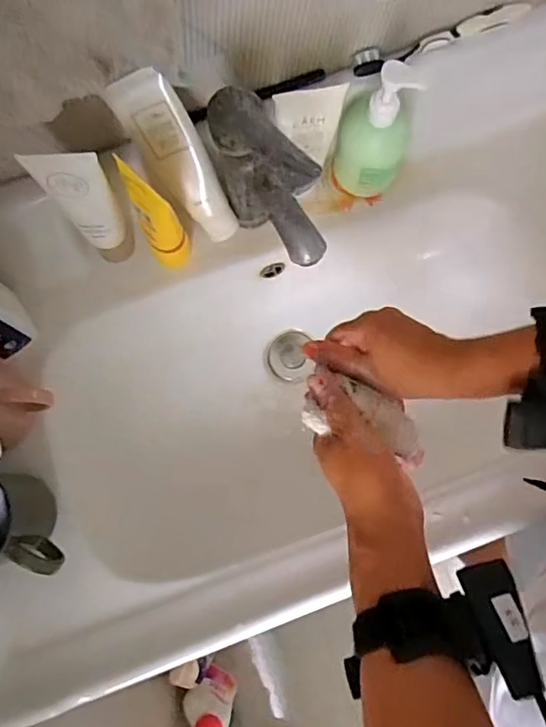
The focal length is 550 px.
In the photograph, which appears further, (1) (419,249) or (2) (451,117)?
(1) (419,249)

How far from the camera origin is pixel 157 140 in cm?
48.5

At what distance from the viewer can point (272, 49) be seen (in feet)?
1.61

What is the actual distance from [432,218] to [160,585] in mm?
473

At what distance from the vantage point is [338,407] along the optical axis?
397 millimetres

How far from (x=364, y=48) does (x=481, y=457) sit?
0.41 m

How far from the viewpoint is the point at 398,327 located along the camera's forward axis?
1.338 feet

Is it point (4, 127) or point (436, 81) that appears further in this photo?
point (436, 81)

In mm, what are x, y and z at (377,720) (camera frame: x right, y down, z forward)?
(53, 182, 278)

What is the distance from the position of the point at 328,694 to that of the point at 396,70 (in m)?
1.44

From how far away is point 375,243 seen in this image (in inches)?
25.02

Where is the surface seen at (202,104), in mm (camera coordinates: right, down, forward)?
(-67, -244, 514)

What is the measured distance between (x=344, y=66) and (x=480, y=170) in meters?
0.18

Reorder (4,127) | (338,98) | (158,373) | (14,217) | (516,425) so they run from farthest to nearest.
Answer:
(158,373) → (14,217) → (338,98) → (516,425) → (4,127)

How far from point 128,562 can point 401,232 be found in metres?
0.45

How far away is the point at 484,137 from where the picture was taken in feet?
1.91

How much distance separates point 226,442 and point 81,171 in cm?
33.0

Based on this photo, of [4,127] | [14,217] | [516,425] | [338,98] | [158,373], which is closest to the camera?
[4,127]

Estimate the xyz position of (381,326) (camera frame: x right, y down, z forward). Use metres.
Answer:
(0.081, -0.028, 0.408)

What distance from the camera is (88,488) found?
54.0 cm

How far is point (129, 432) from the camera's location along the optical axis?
590 millimetres

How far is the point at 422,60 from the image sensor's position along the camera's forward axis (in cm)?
53.7

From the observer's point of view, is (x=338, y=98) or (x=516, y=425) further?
(x=338, y=98)
